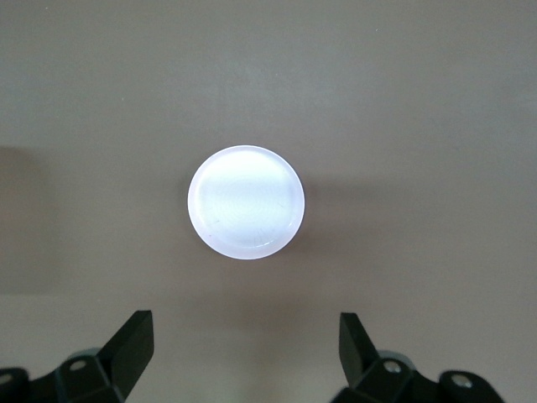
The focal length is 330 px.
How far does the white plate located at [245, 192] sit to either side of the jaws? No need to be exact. 26 mm left
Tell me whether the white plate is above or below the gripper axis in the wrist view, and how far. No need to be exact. 34 mm up
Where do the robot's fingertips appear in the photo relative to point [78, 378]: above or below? Above
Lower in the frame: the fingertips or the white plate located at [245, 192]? The fingertips
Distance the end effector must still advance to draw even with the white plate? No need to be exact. About 369 mm
